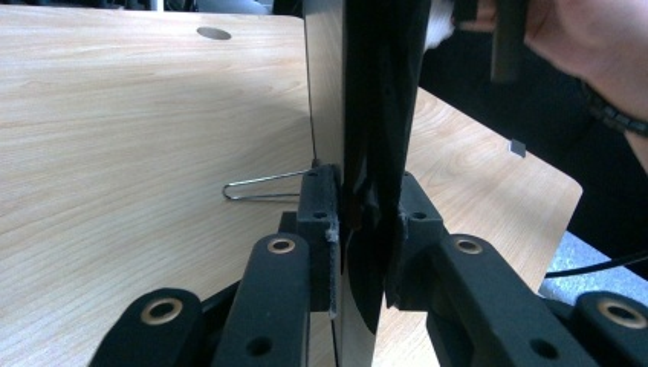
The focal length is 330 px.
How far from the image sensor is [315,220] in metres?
0.08

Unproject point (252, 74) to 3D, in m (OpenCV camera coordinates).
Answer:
(-0.091, -0.141, 0.424)

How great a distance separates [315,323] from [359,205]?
0.449 feet

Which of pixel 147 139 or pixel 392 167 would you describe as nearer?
pixel 392 167

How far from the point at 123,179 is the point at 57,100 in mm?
119

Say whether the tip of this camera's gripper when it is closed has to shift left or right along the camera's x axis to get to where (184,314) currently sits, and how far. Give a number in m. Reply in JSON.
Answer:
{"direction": "left", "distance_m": 0.033}

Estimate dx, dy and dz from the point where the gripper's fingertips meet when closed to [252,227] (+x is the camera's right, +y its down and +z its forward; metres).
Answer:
(-0.060, 0.023, 0.123)

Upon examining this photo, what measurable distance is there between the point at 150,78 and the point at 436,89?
119.9 cm

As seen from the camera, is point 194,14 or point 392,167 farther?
point 194,14

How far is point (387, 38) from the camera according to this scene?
62mm

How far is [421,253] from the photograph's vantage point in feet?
0.26

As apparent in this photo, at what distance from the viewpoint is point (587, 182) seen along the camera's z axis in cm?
108.3

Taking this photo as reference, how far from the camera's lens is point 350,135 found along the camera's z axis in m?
0.07

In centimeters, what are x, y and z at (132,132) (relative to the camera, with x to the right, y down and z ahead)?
(-16.1, -4.4, 27.7)

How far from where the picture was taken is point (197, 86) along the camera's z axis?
1.195 feet

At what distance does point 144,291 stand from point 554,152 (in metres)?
1.30

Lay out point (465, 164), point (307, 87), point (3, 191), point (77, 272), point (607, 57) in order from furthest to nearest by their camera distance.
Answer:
point (307, 87) > point (465, 164) > point (607, 57) > point (3, 191) > point (77, 272)

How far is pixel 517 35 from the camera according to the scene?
0.27 metres

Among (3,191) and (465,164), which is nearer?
(3,191)

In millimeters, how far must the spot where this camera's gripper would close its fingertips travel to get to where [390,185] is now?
38

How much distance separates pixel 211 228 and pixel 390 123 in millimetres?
185

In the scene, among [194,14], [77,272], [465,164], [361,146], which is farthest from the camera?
[194,14]

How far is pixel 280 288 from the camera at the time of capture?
60 mm

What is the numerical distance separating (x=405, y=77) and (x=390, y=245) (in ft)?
0.13

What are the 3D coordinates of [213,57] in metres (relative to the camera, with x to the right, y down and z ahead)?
(-0.145, -0.166, 0.431)

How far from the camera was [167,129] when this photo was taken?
293 millimetres

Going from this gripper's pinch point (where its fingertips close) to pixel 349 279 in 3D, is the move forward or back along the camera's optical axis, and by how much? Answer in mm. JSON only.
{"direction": "back", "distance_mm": 26}
